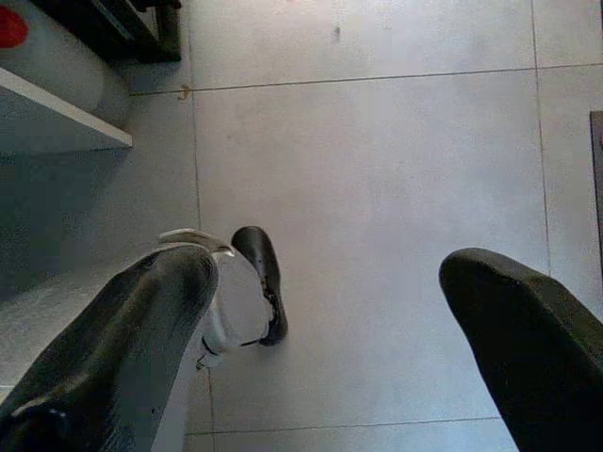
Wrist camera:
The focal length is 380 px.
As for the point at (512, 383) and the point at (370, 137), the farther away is the point at (370, 137).
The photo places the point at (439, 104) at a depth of 63.1 cm.
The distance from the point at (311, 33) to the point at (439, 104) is 24.5 cm.
